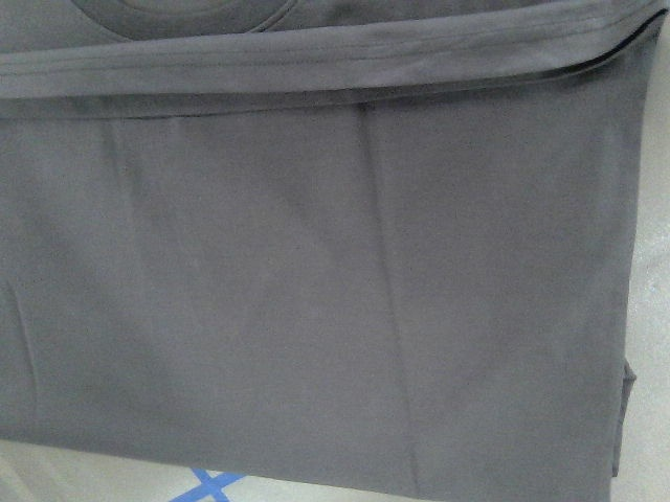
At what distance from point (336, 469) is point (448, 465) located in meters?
0.074

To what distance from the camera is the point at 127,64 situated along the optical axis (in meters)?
0.282

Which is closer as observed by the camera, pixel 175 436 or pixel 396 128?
pixel 396 128

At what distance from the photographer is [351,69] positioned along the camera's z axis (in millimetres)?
257

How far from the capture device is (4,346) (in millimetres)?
359

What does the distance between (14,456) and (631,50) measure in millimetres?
503

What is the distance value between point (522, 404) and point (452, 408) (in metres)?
0.041

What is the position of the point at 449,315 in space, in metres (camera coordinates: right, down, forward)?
(0.066, 0.038, 0.282)

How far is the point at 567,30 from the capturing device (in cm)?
23.2

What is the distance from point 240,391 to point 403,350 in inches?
4.54

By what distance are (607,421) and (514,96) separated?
0.630 ft

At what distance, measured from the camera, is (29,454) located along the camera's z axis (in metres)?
0.383

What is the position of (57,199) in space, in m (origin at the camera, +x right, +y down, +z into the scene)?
(-0.182, -0.033, 0.315)

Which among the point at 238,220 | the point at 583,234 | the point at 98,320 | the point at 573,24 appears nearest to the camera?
the point at 573,24

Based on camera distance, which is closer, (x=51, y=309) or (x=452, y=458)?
(x=452, y=458)

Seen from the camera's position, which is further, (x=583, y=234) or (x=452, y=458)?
(x=452, y=458)

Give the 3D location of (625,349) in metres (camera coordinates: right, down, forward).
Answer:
(0.160, 0.056, 0.267)

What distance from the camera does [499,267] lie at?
26.8 cm

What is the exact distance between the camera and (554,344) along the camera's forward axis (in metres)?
0.273

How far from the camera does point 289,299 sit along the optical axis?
0.301 m

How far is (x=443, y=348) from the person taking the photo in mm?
288

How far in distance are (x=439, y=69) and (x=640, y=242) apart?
13.7 cm

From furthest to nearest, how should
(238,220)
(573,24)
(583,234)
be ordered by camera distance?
1. (238,220)
2. (583,234)
3. (573,24)
